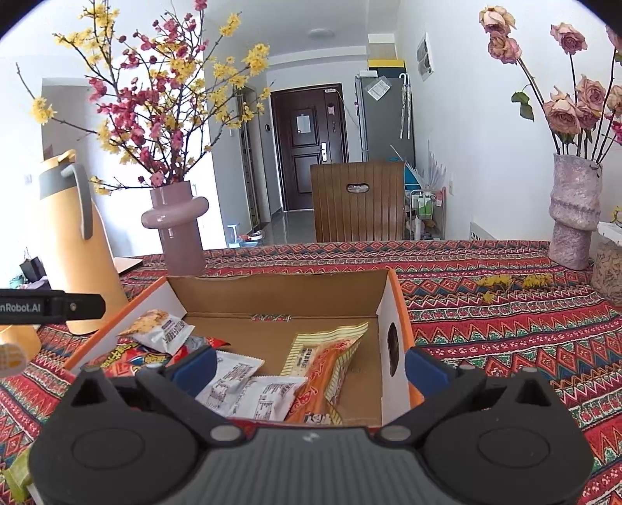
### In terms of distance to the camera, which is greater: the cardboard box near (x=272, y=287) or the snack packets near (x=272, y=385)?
The cardboard box

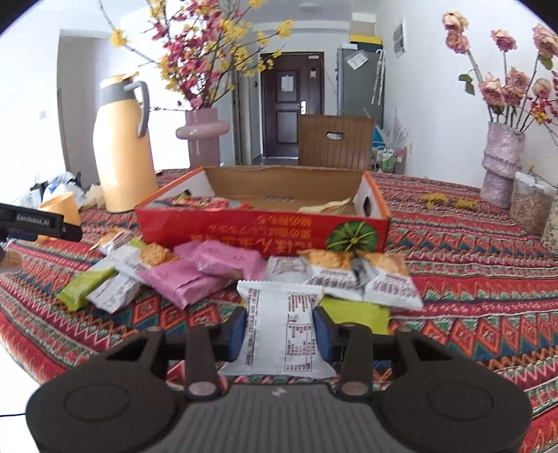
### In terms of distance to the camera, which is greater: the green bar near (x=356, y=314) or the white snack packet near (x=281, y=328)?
The green bar

